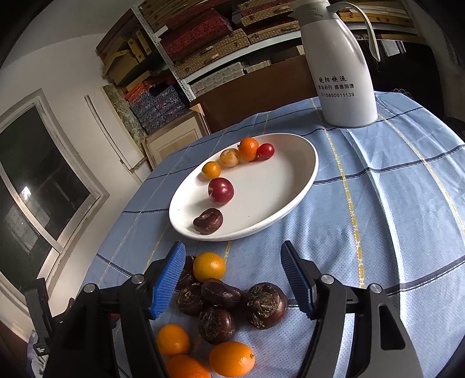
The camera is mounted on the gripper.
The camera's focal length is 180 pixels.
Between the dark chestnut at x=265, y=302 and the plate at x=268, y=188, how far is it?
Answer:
6.9 inches
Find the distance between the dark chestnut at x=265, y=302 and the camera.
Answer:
5.0 inches
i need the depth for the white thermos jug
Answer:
10.8 inches
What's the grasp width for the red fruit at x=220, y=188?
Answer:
1.5 inches
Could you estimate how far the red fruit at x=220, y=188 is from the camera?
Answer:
10.4 inches
